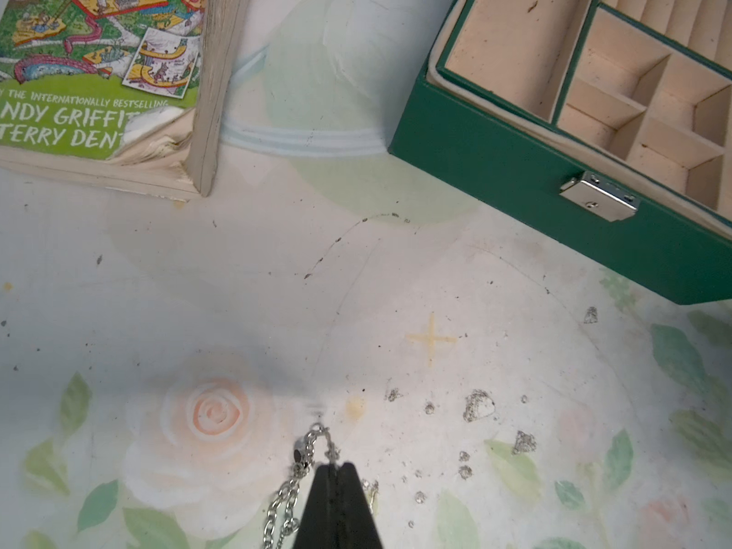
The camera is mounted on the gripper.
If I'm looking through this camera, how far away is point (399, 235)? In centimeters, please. 21.2 cm
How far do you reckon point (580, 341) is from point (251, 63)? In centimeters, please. 29.0 cm
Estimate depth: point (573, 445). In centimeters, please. 20.5 cm
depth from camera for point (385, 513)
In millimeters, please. 174 mm
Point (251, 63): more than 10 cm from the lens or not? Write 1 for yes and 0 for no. 1
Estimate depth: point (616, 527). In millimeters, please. 199 mm
